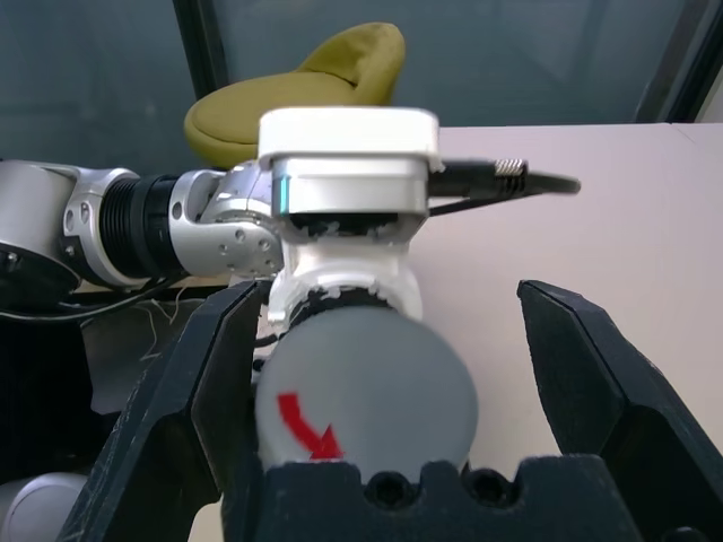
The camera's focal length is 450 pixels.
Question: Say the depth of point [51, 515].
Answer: About 36.4 cm.

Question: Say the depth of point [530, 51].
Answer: About 122.4 cm.

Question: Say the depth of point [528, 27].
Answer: About 118.0 cm.

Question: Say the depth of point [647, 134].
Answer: About 67.4 cm.

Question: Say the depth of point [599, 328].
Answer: About 9.4 cm.

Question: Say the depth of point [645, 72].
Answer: About 132.7 cm.

